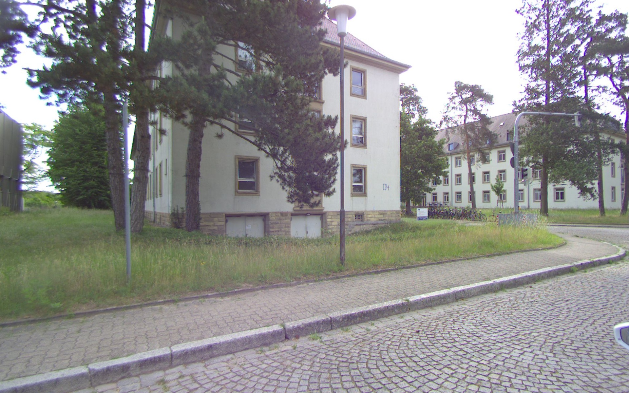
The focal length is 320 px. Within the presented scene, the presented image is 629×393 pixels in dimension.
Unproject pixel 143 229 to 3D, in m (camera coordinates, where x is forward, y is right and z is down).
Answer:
(11.37, -6.10, 1.05)

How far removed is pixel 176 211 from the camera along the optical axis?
1710cm

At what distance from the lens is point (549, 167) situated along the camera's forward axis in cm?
2703

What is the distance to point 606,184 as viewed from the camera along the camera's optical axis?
158ft

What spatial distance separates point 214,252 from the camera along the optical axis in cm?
761

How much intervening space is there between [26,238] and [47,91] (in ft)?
20.8

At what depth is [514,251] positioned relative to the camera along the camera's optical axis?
9364mm

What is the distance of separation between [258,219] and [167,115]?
11858 millimetres

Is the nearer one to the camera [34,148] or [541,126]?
[541,126]

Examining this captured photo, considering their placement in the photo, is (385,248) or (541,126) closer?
(385,248)

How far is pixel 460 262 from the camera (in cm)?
772

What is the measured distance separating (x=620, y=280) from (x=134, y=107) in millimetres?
11297

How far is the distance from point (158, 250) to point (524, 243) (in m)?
10.6

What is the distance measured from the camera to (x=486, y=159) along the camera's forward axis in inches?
2386

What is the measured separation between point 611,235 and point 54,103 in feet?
75.3

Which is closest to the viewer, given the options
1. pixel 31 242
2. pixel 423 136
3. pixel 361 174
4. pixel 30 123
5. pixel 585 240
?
pixel 31 242

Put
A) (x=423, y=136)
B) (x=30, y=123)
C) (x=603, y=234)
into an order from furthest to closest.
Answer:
(x=30, y=123), (x=423, y=136), (x=603, y=234)

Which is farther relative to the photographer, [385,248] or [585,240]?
[585,240]

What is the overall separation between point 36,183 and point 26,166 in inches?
237

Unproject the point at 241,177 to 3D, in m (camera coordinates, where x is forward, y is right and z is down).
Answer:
(19.19, -4.47, -1.20)

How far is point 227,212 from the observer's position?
18.9 m

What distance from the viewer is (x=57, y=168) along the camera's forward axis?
137ft

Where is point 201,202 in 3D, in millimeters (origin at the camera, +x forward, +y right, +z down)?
(17809, -6361, 216)
